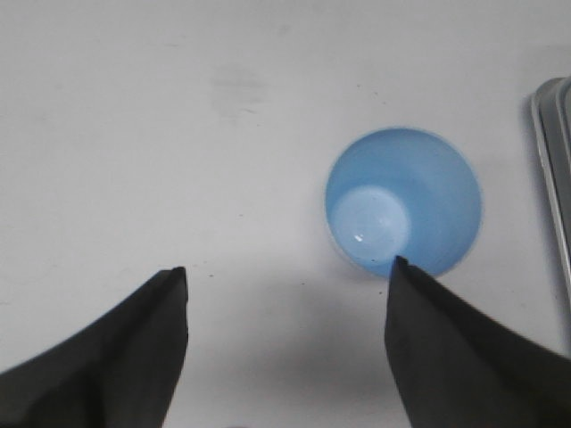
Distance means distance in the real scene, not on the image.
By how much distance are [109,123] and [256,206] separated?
0.117 meters

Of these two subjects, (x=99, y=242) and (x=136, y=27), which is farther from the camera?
(x=136, y=27)

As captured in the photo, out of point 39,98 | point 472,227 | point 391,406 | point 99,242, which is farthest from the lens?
point 39,98

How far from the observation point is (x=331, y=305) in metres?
0.275

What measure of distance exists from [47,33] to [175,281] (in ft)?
0.950

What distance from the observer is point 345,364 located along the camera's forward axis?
267 millimetres

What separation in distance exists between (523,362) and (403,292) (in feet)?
0.121

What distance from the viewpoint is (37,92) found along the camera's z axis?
12.05 inches

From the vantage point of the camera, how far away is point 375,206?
0.950ft

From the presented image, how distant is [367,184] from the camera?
0.289m

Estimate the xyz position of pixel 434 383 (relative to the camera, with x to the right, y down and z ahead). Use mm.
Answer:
(30, 38, 89)

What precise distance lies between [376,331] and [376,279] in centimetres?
3.1

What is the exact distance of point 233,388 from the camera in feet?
0.861

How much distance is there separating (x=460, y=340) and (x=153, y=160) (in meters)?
0.252

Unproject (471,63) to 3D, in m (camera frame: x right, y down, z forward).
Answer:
(0.132, -0.093, 0.314)

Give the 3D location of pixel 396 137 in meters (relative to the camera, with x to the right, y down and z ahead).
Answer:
(0.057, -0.029, 0.226)

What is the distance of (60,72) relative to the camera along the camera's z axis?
1.017 ft

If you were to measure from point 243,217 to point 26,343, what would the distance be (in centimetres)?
15.1

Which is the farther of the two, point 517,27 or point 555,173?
point 517,27

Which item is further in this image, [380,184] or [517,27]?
[517,27]

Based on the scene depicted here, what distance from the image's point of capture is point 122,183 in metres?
0.292

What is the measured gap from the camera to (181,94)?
30.7 centimetres

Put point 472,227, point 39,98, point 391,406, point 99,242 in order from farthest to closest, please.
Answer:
point 39,98 → point 99,242 → point 391,406 → point 472,227
